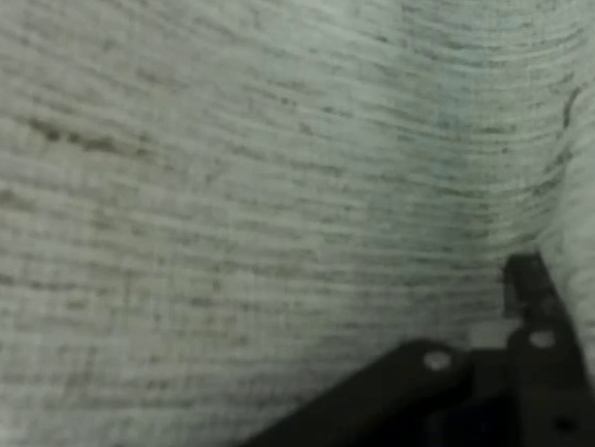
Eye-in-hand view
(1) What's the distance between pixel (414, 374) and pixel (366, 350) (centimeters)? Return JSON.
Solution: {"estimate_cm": 3.7}
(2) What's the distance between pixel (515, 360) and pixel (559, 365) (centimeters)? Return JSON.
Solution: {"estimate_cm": 0.7}
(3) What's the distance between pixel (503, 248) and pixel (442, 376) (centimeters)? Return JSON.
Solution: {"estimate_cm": 5.8}
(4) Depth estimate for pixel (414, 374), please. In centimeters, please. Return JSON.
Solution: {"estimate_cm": 11.5}
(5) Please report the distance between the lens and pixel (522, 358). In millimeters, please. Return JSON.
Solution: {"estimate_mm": 118}
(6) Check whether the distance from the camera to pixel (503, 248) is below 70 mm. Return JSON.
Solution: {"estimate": false}
